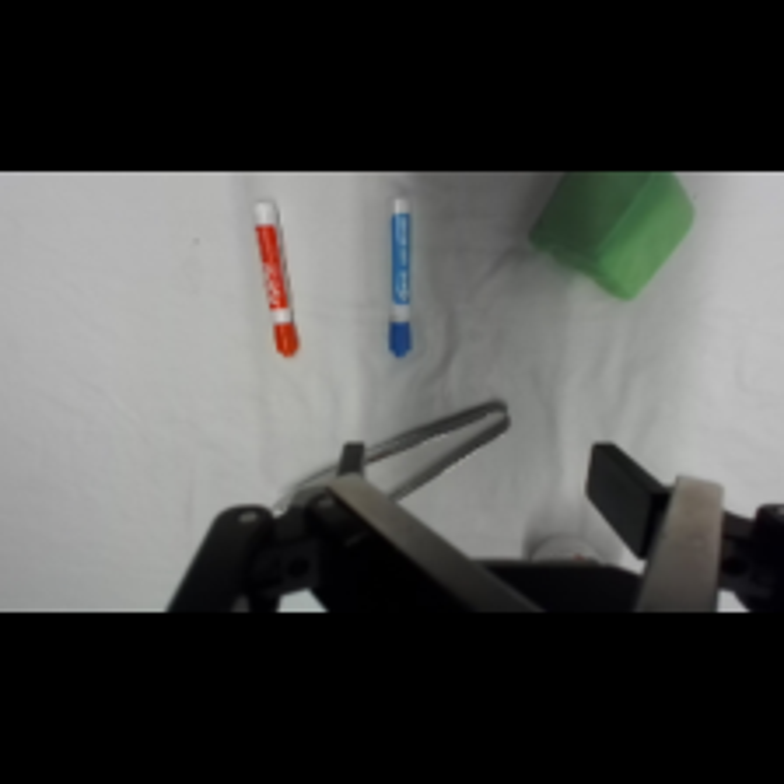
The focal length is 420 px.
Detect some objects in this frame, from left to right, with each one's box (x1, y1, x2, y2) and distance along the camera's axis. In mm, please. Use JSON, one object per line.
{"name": "red marker", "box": [256, 203, 301, 357], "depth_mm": 347}
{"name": "metal tongs", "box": [273, 402, 511, 514], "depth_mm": 390}
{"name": "blue marker", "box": [388, 200, 413, 357], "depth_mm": 367}
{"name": "green block", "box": [532, 172, 693, 301], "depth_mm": 298}
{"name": "white round object", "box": [532, 536, 602, 564], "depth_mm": 418}

